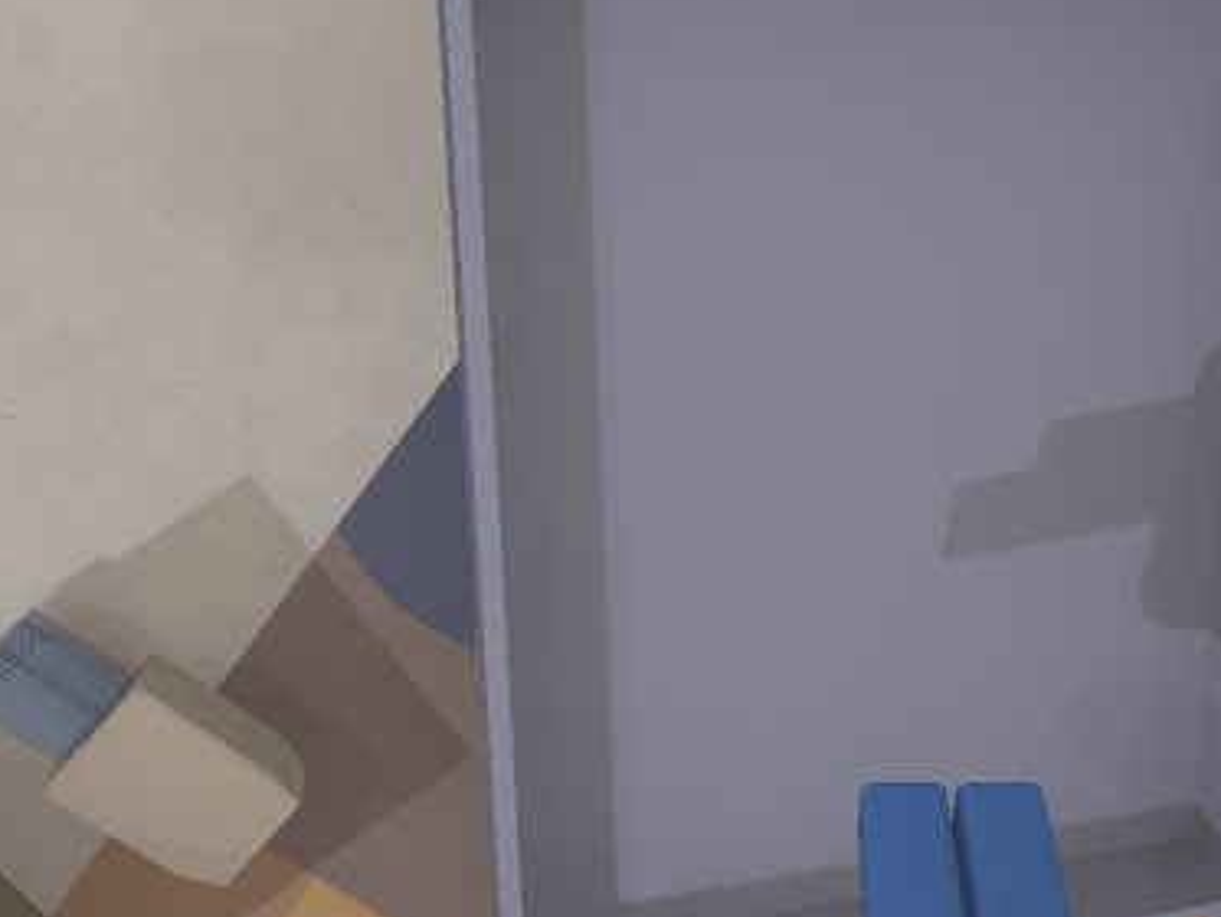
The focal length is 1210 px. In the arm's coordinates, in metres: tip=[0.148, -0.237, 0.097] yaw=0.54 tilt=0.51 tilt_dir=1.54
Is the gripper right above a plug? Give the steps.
Plug: at (139, 748)
Spot straight below the gripper: (788, 628)
Error right in the image ~ -0.086 m
Error up in the image ~ -0.002 m
Image right, in the arm's axes = (cos(yaw), sin(yaw)) = (cos(0.54), sin(0.54)) = (0.858, 0.514)
Image up, in the arm's axes = (-sin(yaw), cos(yaw)) = (-0.514, 0.858)
Move = error right * image right + error up * image up = -0.086 * (0.858, 0.514) + (-0.002) * (-0.514, 0.858) = (-0.073, -0.046) m
New position = tip + move = (0.148, -0.237) + (-0.073, -0.046) = (0.075, -0.283) m
Distance to move = sqrt((-0.073)**2 + (-0.046)**2) = 0.086 m
Lined up (within 0.02 m)? 0.086 >= 0.02, so no
